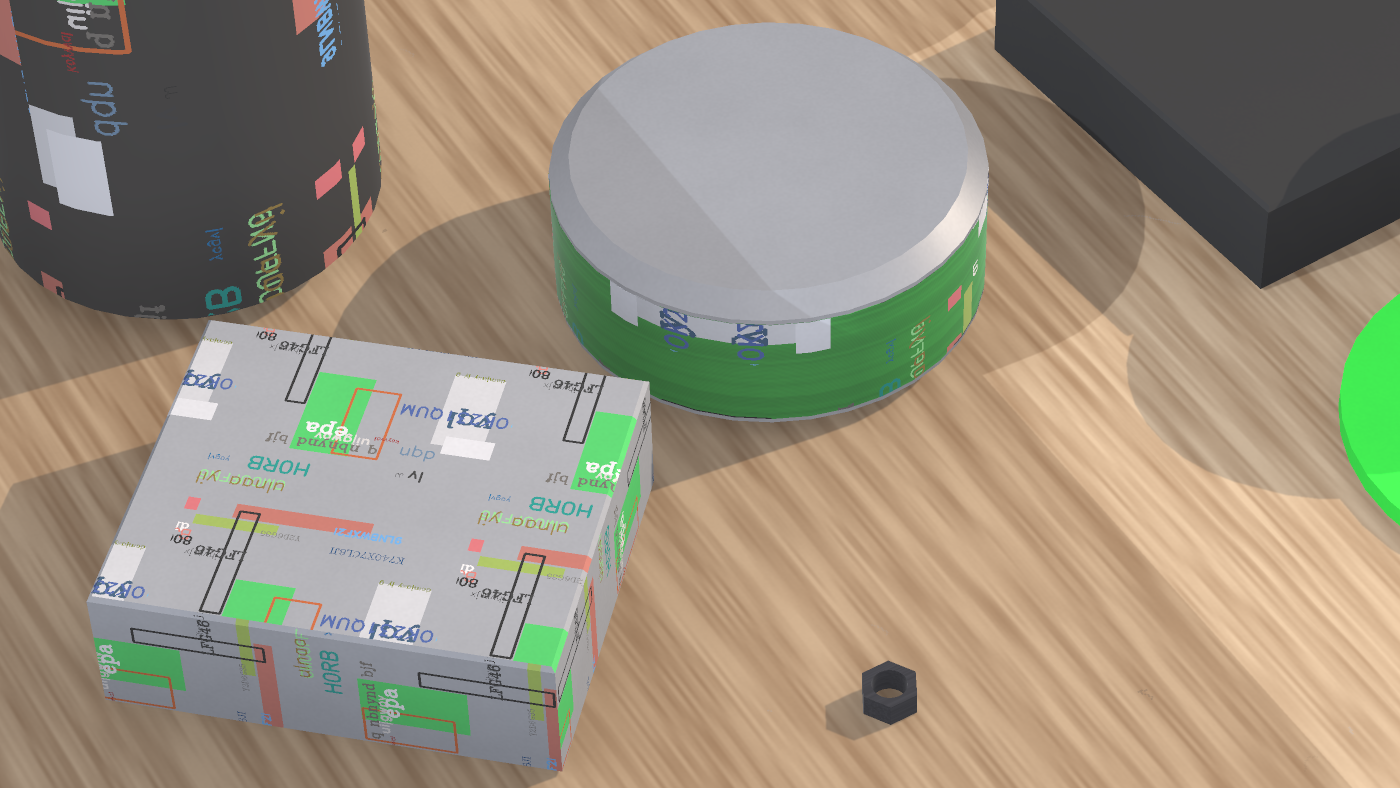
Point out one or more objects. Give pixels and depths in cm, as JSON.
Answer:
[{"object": "nut", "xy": [889, 680], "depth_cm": 74.2}]

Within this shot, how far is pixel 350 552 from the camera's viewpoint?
732 millimetres

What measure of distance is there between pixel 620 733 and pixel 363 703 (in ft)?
0.152

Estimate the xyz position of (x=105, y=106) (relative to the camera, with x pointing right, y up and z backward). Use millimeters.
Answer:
(-111, 54, -768)

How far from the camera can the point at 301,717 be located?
0.737 metres

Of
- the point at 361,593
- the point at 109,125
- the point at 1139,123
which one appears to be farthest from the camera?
the point at 1139,123

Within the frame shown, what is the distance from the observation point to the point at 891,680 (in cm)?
74.2

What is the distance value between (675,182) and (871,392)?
55mm

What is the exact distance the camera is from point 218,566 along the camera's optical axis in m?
0.731

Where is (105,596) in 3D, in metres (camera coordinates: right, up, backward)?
(-0.105, -0.036, -0.726)

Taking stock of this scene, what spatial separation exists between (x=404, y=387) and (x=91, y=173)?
7.6 cm

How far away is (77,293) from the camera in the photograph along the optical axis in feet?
2.653

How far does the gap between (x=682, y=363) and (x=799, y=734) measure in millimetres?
82

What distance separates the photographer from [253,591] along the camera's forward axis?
0.726 meters

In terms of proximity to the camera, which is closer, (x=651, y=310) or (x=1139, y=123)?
(x=651, y=310)

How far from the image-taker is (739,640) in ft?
2.470

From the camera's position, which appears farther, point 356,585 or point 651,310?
point 651,310

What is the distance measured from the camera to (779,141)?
79.6 centimetres
